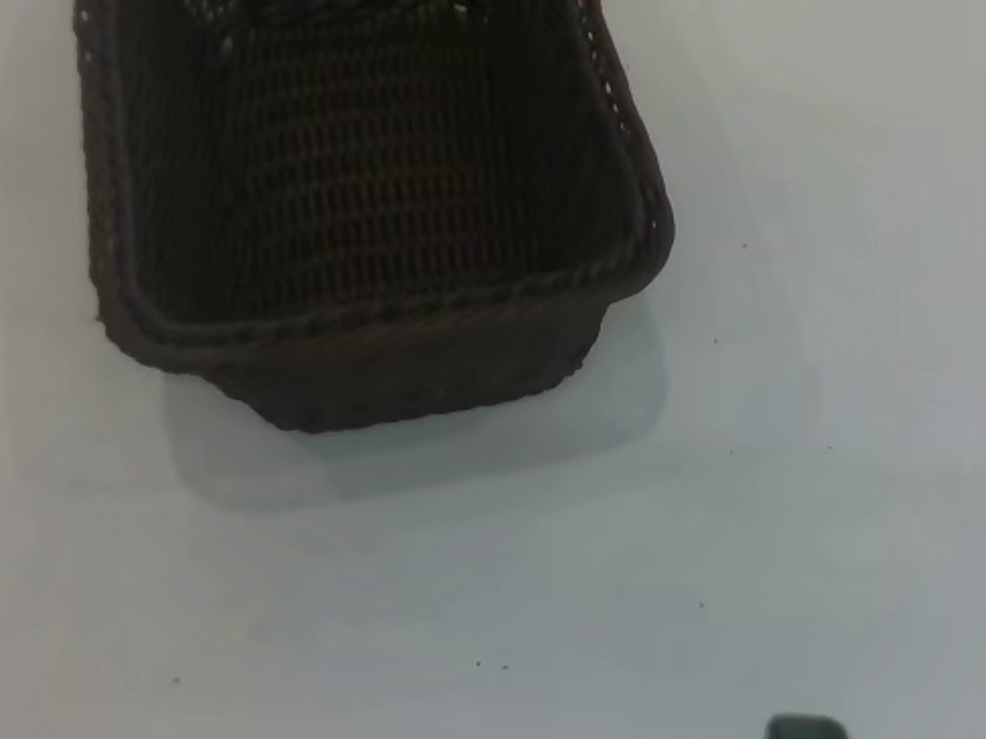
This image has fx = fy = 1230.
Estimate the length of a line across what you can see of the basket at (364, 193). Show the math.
True size ~ 19.4 cm
Edges: (88, 216), (674, 216)
Size in the image = 674 - 88 = 586 px
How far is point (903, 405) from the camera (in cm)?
52.8
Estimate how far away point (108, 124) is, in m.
0.433
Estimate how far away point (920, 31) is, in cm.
65.1
